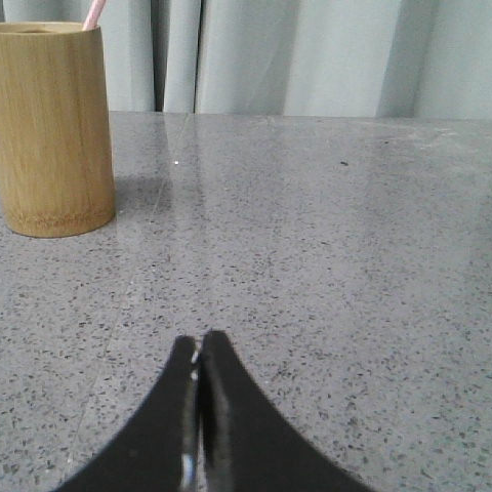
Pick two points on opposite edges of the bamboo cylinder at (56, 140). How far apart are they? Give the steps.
Actual size ≈ 15.0 cm
Edges: (38, 21), (72, 235)
Size in pixels = √((72 - 38)² + (235 - 21)²) = 217 px
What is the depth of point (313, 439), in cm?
19.6
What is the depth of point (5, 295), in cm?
27.9
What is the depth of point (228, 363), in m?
0.097
